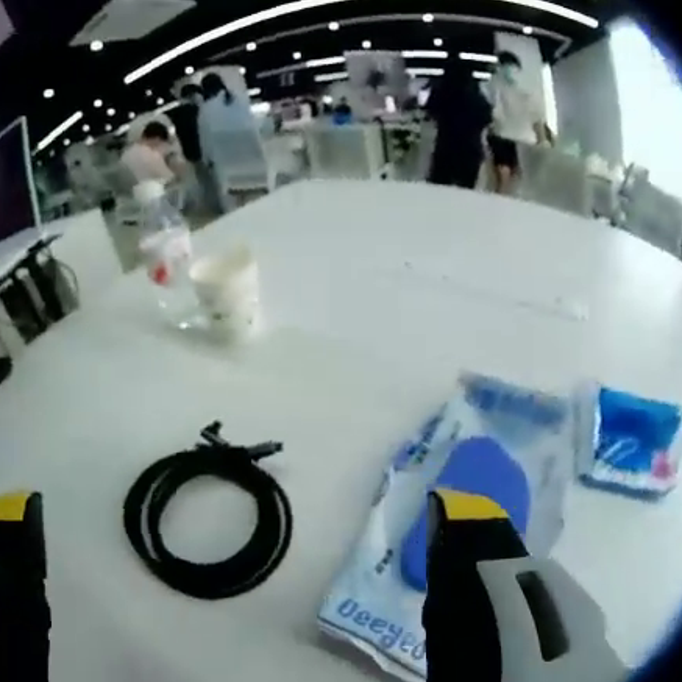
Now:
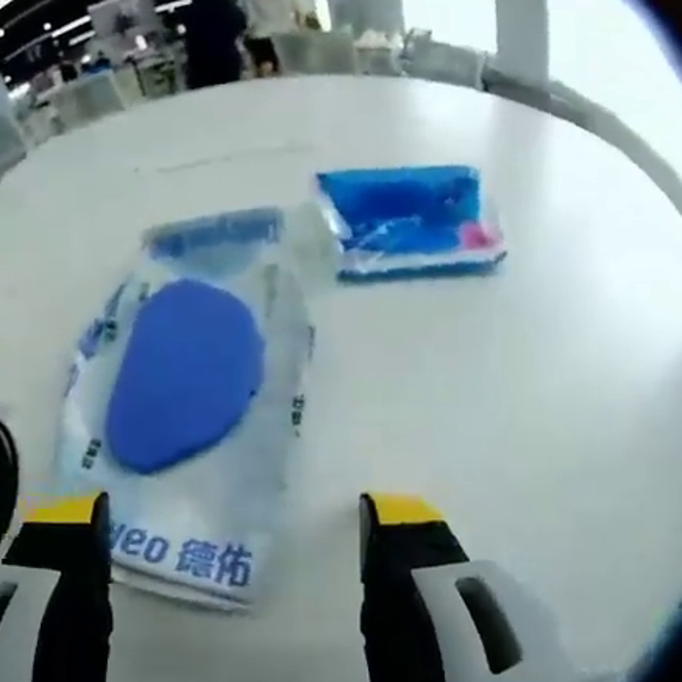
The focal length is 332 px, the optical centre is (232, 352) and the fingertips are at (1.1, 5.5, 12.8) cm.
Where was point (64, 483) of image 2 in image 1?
[353, 578]
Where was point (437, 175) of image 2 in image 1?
[664, 411]
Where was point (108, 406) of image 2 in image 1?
[410, 526]
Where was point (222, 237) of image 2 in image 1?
[522, 411]
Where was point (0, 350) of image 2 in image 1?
[272, 399]
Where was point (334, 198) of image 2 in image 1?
[601, 412]
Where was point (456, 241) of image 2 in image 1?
[650, 467]
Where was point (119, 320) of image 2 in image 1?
[431, 449]
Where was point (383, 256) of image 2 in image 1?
[610, 469]
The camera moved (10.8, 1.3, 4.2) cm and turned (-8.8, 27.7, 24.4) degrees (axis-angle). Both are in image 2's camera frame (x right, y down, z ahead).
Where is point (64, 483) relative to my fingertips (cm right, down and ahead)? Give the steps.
Same point in image 1: (353, 578)
Lens distortion: too large to triangulate
Depth by eye ≈ 13.5 cm
Right of the camera ≈ -8.0 cm
Down from the camera ≈ 6.2 cm
Offset = (right, down, depth) - fingertips = (-8.0, 6.2, 13.5) - (1.1, 5.5, 12.8) = (-9.1, 0.7, 0.7) cm
Is that point where the fingertips would close? no
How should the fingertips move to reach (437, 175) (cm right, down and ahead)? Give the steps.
Same point in image 1: (664, 411)
Lens distortion: too large to triangulate
Depth by eye ≈ 16.6 cm
Right of the camera ≈ 13.6 cm
Down from the camera ≈ -11.8 cm
Offset = (right, down, depth) - fingertips = (13.6, -11.8, 16.6) - (1.1, 5.5, 12.8) = (12.5, -17.3, 3.8) cm
Is that point where the fingertips would close? no
